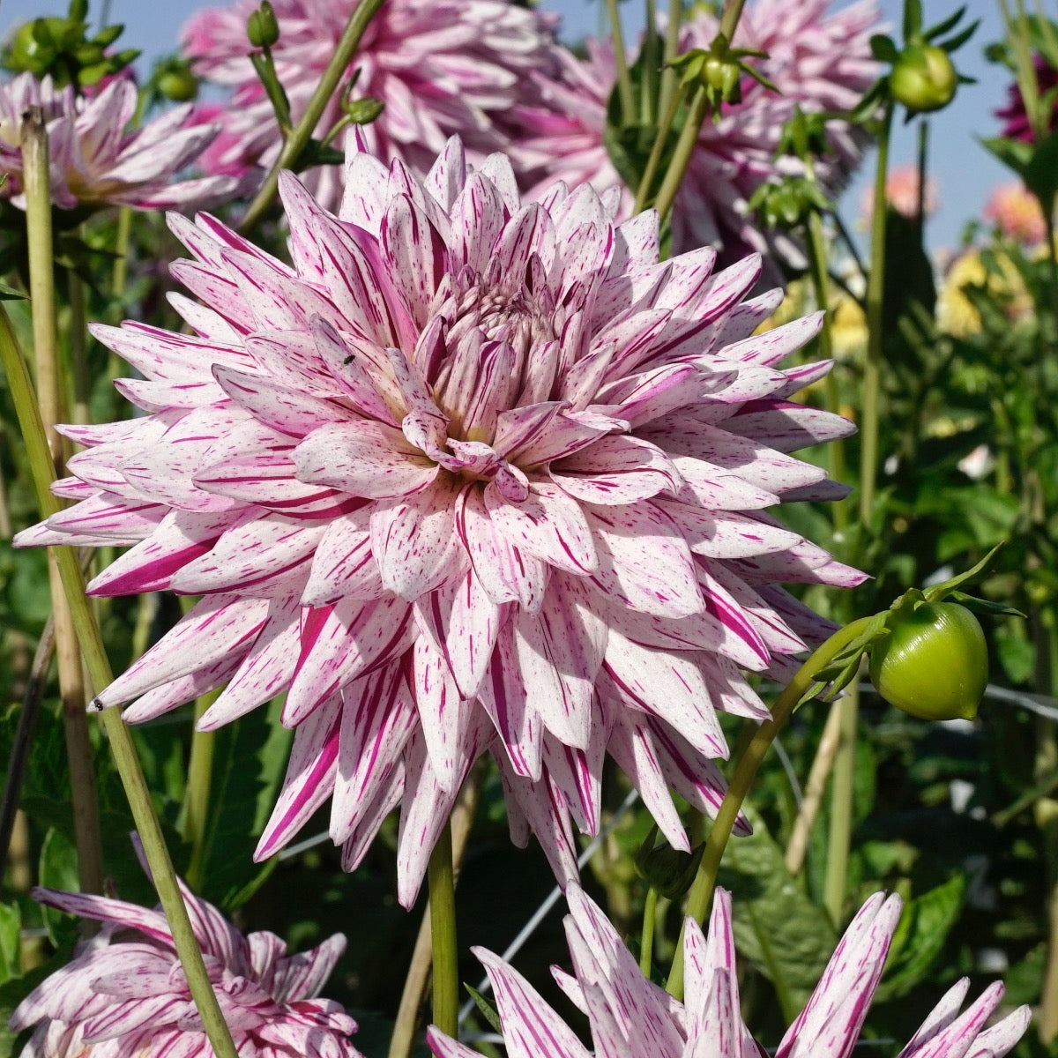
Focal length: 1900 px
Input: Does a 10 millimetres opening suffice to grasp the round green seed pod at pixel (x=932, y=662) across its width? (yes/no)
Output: no
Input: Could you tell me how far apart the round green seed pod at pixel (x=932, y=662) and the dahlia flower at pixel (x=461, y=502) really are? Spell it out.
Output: one hundred five millimetres
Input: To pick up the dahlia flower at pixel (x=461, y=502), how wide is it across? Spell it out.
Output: one hundred sixty-eight millimetres
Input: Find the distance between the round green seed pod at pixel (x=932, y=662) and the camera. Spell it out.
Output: three hundred sixty-four millimetres
